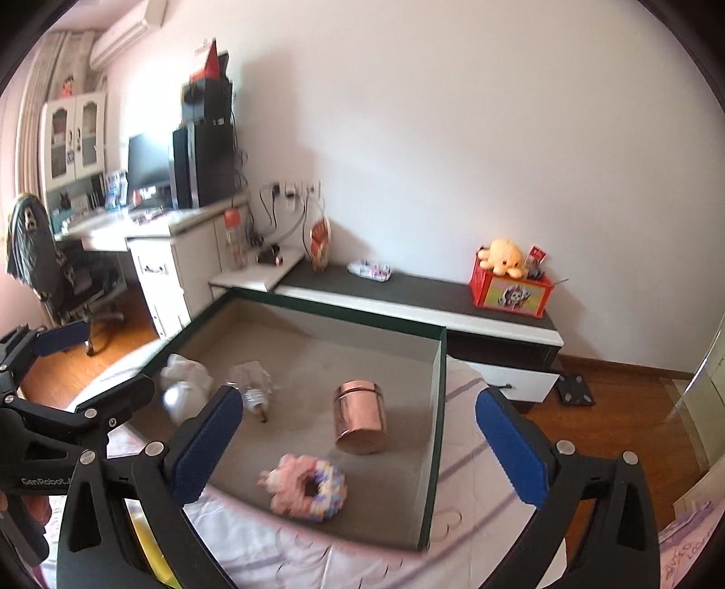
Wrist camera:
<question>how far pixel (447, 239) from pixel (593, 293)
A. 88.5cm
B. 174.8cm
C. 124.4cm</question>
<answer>A</answer>
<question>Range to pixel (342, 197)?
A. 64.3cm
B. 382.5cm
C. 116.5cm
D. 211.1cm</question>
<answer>C</answer>
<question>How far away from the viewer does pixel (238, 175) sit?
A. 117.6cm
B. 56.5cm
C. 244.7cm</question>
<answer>A</answer>
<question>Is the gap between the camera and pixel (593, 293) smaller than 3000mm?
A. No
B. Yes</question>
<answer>B</answer>
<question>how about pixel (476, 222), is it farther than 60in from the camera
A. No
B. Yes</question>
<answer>A</answer>
